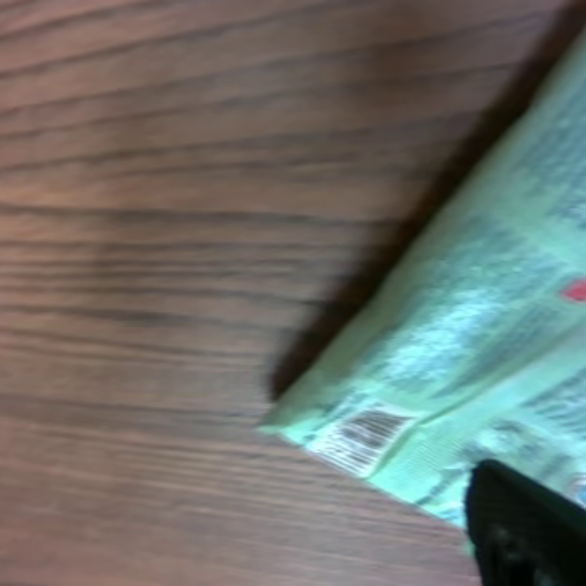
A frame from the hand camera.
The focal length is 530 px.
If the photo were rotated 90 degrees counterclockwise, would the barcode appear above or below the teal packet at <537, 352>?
Below.
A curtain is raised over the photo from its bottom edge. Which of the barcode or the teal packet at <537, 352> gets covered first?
The barcode.
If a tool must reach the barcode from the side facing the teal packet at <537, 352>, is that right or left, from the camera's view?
Right.
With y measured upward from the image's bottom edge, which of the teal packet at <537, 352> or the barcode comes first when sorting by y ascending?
The barcode.
